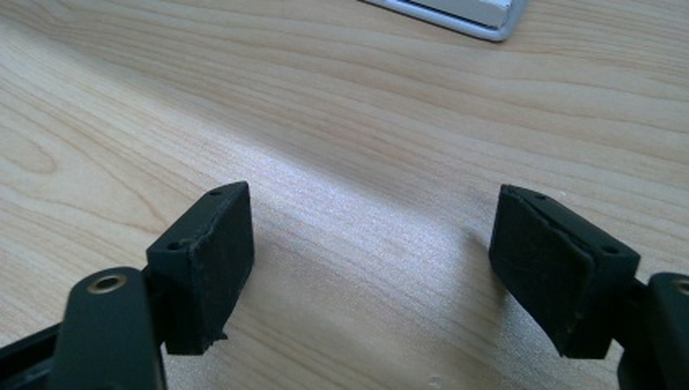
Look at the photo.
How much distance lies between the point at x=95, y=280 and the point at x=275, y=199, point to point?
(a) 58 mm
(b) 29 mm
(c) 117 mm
(a) 58 mm
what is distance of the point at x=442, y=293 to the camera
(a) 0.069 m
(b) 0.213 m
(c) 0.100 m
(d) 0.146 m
(c) 0.100 m
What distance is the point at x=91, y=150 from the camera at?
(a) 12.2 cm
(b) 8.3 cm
(a) 12.2 cm
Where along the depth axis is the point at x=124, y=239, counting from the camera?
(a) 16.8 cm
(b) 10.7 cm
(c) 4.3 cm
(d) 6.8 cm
(b) 10.7 cm
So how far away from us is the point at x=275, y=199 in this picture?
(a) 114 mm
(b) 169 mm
(a) 114 mm
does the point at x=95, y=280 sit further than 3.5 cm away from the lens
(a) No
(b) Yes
(b) Yes
